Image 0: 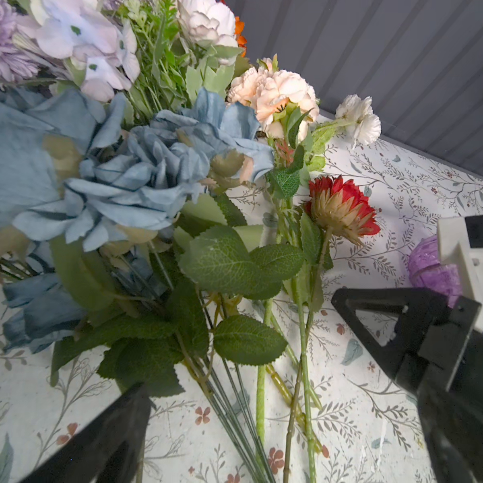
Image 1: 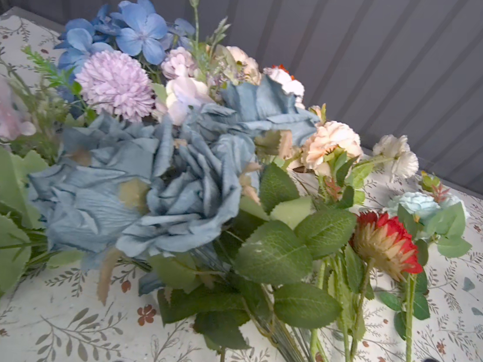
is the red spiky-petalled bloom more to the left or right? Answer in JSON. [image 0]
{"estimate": "right"}
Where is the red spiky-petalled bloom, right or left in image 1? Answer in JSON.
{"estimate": "right"}
